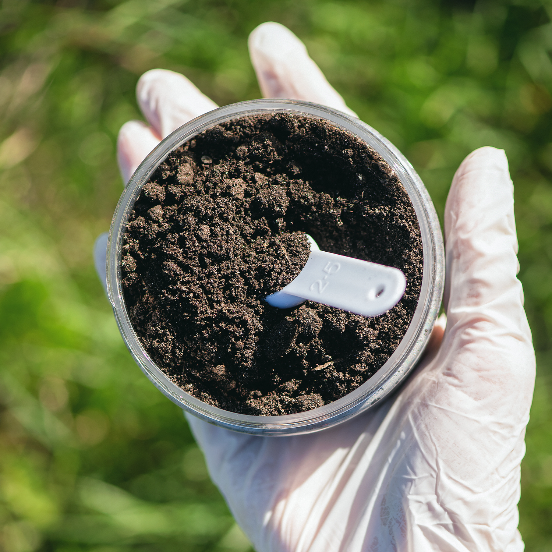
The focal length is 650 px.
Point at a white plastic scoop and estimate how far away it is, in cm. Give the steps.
Position in the image: (343, 285)
Opposite edges: (266, 296), (406, 286)
Span in pixels = √((406 - 266)² + (296 - 286)²) = 140 px
Physical span ≈ 3.6 cm
Depth = focal length · physical span / span in pixels = 650 · 3.6 / 140 = 16.7 cm
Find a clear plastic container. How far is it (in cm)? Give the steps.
Position in the image: (396, 358)
Opposite edges: (134, 174), (416, 361)
Span in pixels = √((416 - 134)² + (361 - 174)²) = 338 px
Physical span ≈ 9.9 cm
Depth = focal length · physical span / span in pixels = 650 · 9.9 / 338 = 19.0 cm
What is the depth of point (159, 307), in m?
0.191
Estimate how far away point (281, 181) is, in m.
0.197
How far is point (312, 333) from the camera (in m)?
0.187
